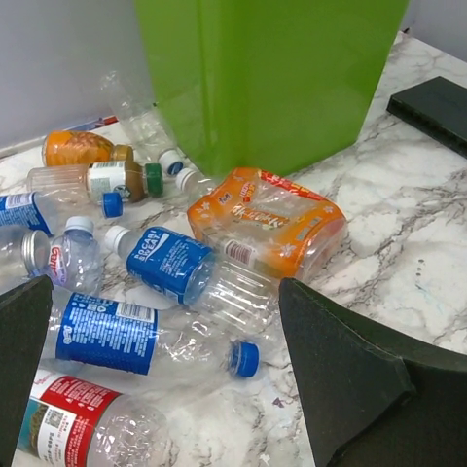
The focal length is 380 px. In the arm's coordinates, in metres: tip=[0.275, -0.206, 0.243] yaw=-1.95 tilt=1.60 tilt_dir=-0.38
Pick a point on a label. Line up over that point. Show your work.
Label: at (104, 333)
Spot straight below the gripper: (196, 441)
Error right in the picture ~ -0.067 m
Error up in the picture ~ 0.060 m
Picture right, in the arm's axes = (cos(yaw), sin(yaw)) = (cos(-1.95), sin(-1.95)) = (-0.370, -0.929)
Picture up, in the arm's axes = (-sin(yaw), cos(yaw)) = (0.929, -0.370)
Move = error right * picture right + error up * picture up = -0.067 * (-0.370, -0.929) + 0.060 * (0.929, -0.370) = (0.081, 0.040) m
New position = tip + move = (0.275, -0.206) + (0.081, 0.040) = (0.356, -0.166) m
Length of the move = sqrt(0.081**2 + 0.040**2) = 0.090 m
Lined up to begin with (within 0.02 m)? 0.090 >= 0.02, so no
